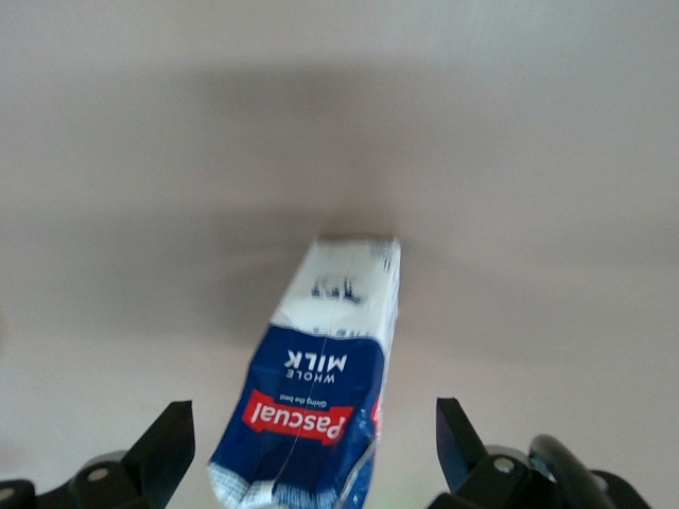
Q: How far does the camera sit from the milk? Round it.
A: roughly 18 cm
